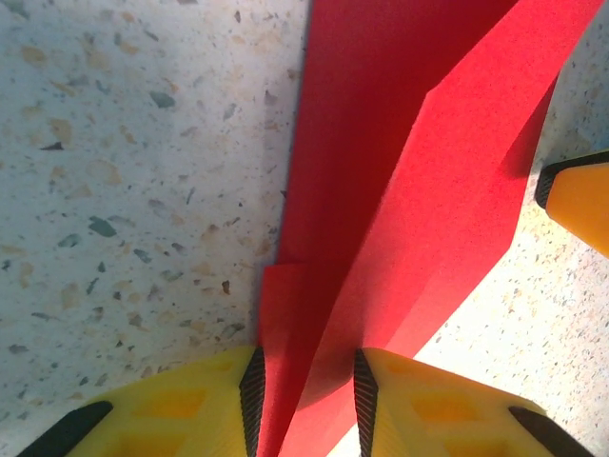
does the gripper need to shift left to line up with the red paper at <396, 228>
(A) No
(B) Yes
(A) No
